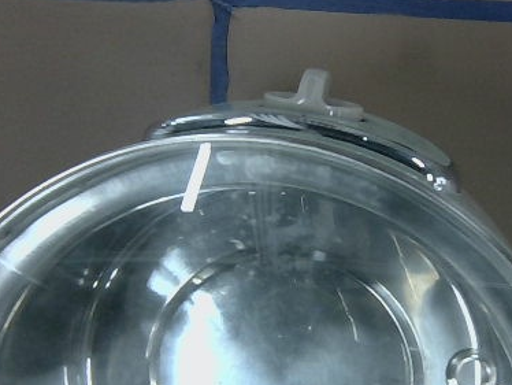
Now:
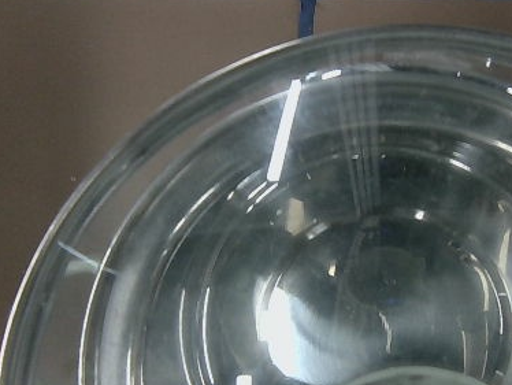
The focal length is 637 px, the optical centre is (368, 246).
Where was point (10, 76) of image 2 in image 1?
out of view
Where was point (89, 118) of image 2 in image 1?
out of view
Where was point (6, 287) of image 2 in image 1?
out of view
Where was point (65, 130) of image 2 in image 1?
out of view
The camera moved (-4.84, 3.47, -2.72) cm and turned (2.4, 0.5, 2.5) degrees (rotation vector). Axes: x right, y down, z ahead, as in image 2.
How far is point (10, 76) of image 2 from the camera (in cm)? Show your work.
Match in image 1: out of view, so can't triangulate
Estimated depth ≈ 35.9 cm
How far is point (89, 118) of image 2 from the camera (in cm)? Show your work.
Match in image 1: out of view, so can't triangulate
Estimated depth ≈ 36.2 cm
